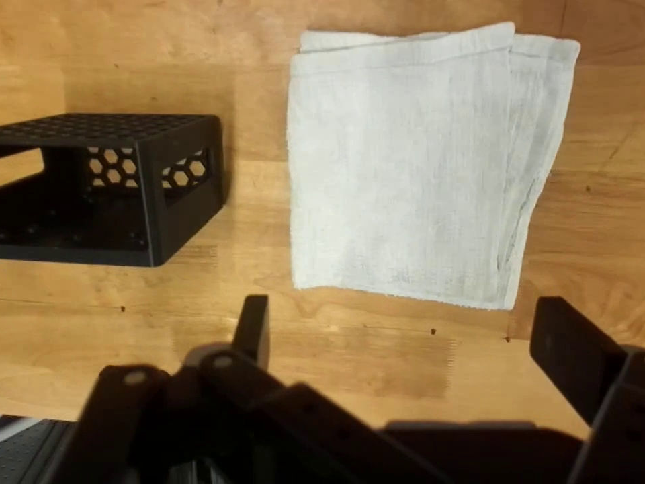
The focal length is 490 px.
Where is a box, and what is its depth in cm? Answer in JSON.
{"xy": [79, 194], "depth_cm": 42.3}
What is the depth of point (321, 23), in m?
0.367
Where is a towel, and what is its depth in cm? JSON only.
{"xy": [402, 167], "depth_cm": 39.6}
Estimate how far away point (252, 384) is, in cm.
10.5
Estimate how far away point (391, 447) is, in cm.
7.8
